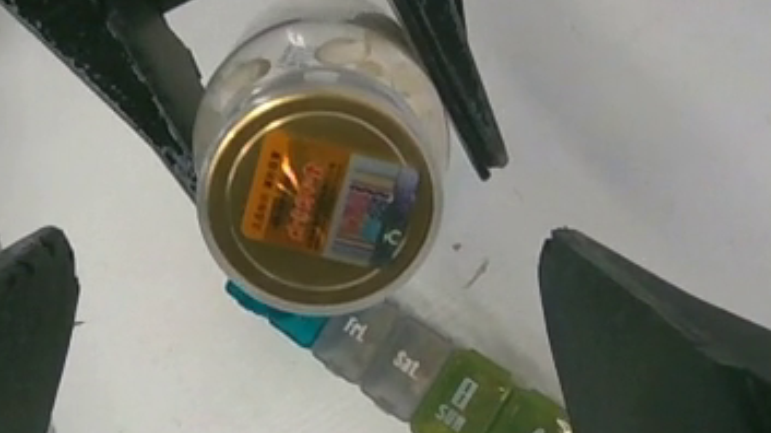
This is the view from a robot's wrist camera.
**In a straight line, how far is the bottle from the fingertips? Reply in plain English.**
From the fingertips, the distance to the bottle comes to 2.5 cm.

